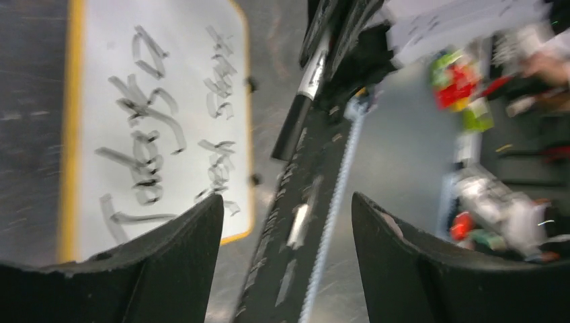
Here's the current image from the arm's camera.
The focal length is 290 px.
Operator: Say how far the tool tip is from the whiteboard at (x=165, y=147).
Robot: 17.2 cm
